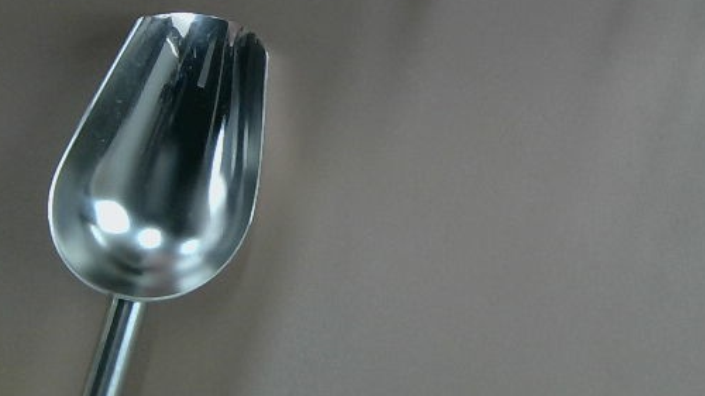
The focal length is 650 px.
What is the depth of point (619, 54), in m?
0.360
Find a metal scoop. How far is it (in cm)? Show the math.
Pixel: (157, 185)
Edges: (50, 185), (218, 273)
Apparent size = sqrt((218 - 50)^2 + (273 - 185)^2) = 190 px
Actual size ≈ 9.0 cm
Distance = focal length * actual size / apparent size = 650 * 9.0 / 190 = 30.8 cm
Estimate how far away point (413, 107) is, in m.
0.357
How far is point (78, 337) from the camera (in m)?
0.352
